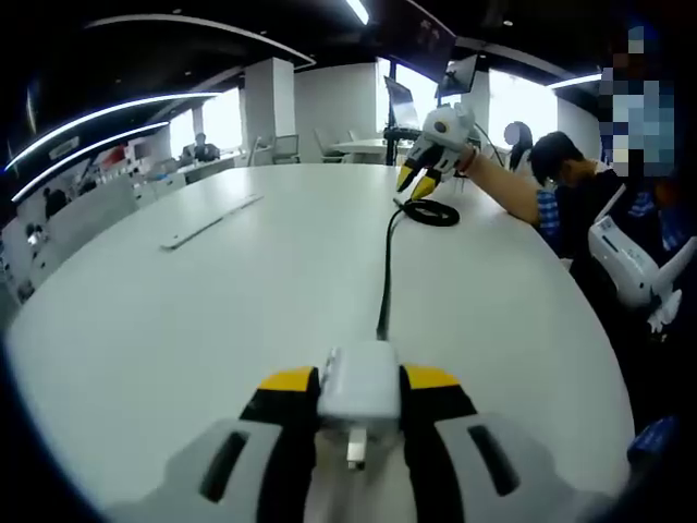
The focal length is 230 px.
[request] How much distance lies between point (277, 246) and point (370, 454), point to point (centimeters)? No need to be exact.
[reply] 24 cm
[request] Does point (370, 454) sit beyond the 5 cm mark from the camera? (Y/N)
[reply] Y
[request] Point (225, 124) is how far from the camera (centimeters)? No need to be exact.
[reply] 423 cm
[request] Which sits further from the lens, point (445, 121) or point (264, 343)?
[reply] point (445, 121)
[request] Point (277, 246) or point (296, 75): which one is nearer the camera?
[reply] point (277, 246)
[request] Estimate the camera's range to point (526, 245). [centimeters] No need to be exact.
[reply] 27 cm
